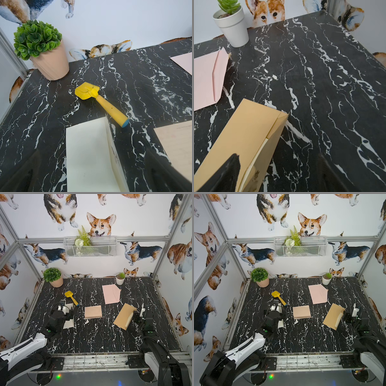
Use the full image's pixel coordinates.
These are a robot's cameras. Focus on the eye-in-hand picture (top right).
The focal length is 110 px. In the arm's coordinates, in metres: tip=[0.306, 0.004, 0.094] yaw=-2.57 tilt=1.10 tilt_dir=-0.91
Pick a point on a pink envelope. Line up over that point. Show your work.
Pink envelope: pixel (200, 86)
Spot straight below the gripper: (288, 168)
Offset right in the image ≈ -0.228 m
Offset up in the image ≈ 0.178 m
Image right, in the arm's axes = (cos(yaw), sin(yaw)) = (cos(-2.57), sin(-2.57)) = (-0.841, -0.541)
Image up, in the arm's axes = (-sin(yaw), cos(yaw)) = (0.541, -0.841)
Move = offset right × image right + offset up × image up = -0.228 × (-0.841, -0.541) + 0.178 × (0.541, -0.841) = (0.288, -0.026) m
New position = tip + move = (0.306, 0.004) + (0.288, -0.026) = (0.594, -0.022) m
Length of the move = √(0.288² + (-0.026)²) = 0.289 m
Lined up before moving (within 0.02 m)? 0.289 ≥ 0.02, so no
